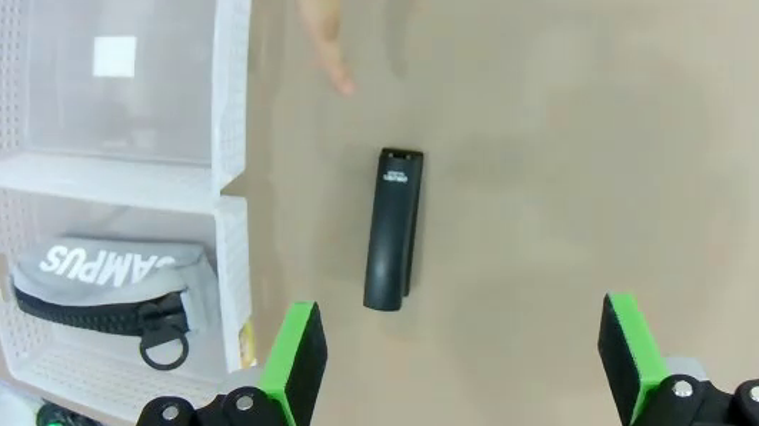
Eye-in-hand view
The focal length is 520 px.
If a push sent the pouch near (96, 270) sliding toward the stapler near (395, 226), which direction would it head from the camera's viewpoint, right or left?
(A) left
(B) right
B
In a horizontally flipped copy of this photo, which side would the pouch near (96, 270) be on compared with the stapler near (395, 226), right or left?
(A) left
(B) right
B
